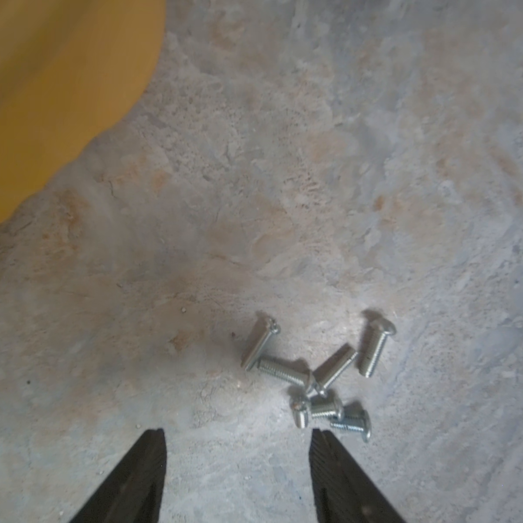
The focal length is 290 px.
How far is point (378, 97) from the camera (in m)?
0.100
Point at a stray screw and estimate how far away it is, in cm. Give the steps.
Position in the image: (275, 369)
Edge pixels: (259, 358), (316, 386)
Span in the image = √((316 - 259)² + (386 - 358)²) = 64 px
Physical span ≈ 2.6 cm
Depth = focal length × physical span / span in the image = 290 × 2.6 / 64 = 11.8 cm
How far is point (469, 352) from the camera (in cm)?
11.9
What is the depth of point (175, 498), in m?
0.127
